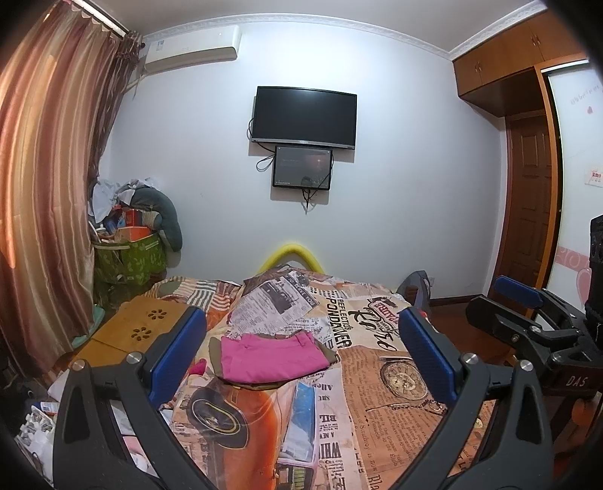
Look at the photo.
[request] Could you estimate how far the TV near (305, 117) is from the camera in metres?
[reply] 1.44
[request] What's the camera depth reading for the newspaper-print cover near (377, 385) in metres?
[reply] 0.41
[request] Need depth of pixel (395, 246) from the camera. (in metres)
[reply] 1.78
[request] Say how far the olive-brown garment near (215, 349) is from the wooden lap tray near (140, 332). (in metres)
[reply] 0.32
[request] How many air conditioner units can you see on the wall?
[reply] Just one
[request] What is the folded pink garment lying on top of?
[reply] It is lying on an olive-brown garment on the bed.
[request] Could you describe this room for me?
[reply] It is a bedroom with pale walls, shiny striped curtains on the left and wooden cupboards and a door on the right. A bed with a newspaper-print cover fills the middle, with folded clothes on it and a cluttered pile of belongings off to the left. Black gripper arms with blue pads reach in from the bottom and right.
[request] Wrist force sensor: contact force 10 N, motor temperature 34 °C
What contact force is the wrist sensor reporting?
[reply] The wrist sensor is reporting a contact force of 10 N.
